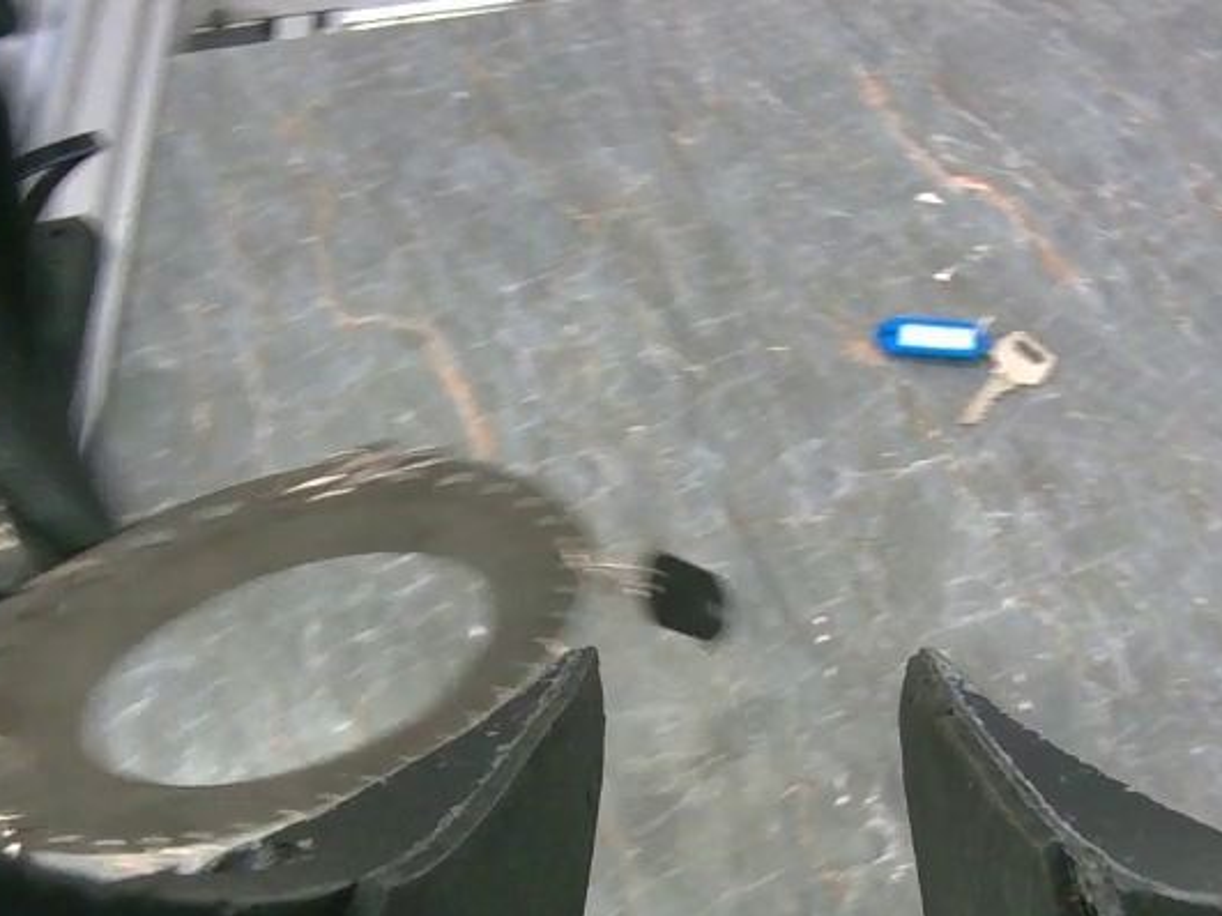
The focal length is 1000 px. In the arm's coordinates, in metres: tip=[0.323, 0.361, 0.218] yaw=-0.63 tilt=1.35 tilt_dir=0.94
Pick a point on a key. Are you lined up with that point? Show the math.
Key: at (1020, 357)
Spot straight below the gripper: (761, 883)
Offset right in the image ≈ 0.113 m
Offset up in the image ≈ 0.216 m
Image right, in the arm's axes = (cos(yaw), sin(yaw)) = (cos(-0.63), sin(-0.63)) = (0.808, -0.589)
Image up, in the arm's axes = (-sin(yaw), cos(yaw)) = (0.589, 0.808)
Move = offset right × image right + offset up × image up = 0.113 × (0.808, -0.589) + 0.216 × (0.589, 0.808) = (0.219, 0.108) m
Target = tip + move = (0.323, 0.361) + (0.219, 0.108) = (0.542, 0.469) m
Distance to move = √(0.219² + 0.108²) = 0.244 m
Lined up (within 0.02 m)? 0.244 ≥ 0.02, so no
